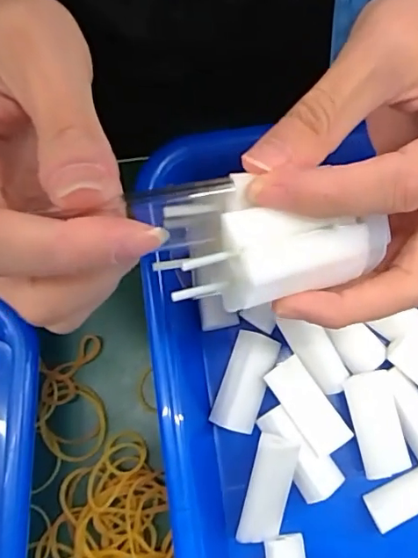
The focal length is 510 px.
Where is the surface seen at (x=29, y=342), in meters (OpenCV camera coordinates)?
(-0.078, 0.029, 0.238)

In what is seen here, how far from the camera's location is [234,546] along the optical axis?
0.726 ft

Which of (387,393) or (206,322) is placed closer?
(387,393)

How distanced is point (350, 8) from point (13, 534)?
0.831ft

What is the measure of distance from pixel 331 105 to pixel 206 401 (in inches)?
5.71

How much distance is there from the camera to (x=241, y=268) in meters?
0.14

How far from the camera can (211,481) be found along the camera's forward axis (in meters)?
0.23

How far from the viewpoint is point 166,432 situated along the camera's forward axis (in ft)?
0.71

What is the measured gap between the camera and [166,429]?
21.7 cm

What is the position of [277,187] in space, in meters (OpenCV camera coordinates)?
(0.019, -0.025, 0.143)

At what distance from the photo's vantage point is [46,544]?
9.39 inches

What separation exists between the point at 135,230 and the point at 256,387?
119mm

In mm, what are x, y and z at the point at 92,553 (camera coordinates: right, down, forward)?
(-51, 124, 228)

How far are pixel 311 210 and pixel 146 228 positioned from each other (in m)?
0.04

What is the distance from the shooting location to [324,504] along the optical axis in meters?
0.22

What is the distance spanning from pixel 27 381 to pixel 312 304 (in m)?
0.14

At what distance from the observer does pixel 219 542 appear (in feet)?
0.73

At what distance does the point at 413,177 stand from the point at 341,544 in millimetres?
168

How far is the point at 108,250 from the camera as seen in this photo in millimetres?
133
